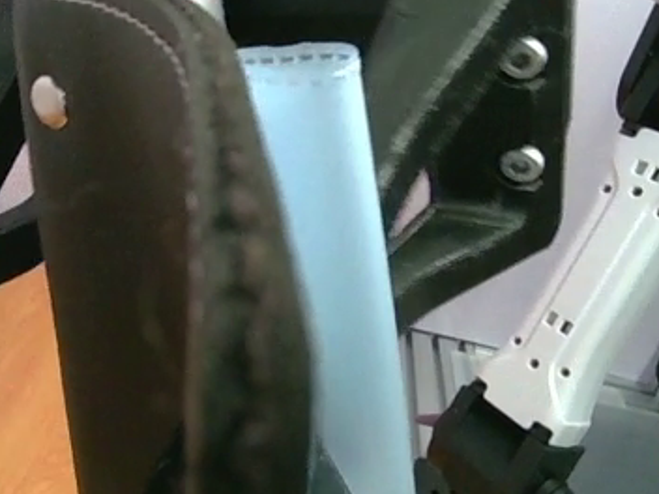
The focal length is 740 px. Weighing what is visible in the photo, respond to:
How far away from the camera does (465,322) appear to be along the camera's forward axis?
2.744ft

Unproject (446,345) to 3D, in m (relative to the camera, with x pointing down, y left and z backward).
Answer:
(0.105, -0.124, -0.828)

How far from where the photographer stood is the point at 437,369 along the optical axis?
2.575 ft

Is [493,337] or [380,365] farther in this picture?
[493,337]

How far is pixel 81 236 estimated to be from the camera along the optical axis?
103 millimetres

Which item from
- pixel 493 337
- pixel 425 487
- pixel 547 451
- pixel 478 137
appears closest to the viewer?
pixel 478 137

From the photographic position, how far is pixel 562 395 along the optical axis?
1.526ft

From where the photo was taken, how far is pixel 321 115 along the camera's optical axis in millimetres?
91

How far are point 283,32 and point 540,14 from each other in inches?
1.98

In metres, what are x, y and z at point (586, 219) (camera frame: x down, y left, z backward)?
(-0.018, -0.155, -0.468)

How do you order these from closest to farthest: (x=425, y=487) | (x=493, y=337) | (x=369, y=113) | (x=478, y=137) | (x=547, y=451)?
1. (x=369, y=113)
2. (x=478, y=137)
3. (x=547, y=451)
4. (x=425, y=487)
5. (x=493, y=337)

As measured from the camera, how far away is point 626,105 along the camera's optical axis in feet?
1.470

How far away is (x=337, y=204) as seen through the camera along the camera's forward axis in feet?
0.312

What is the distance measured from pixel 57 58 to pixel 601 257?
1.345 ft

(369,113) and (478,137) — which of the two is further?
(478,137)

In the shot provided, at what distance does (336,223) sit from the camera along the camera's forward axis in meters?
0.096

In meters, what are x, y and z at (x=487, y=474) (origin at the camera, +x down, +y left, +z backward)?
(0.140, -0.096, -0.479)

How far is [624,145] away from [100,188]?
1.361 ft

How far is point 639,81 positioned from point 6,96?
0.402 metres

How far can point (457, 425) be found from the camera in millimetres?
496

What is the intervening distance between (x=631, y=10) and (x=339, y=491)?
69.6 centimetres

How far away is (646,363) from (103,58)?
2.692ft
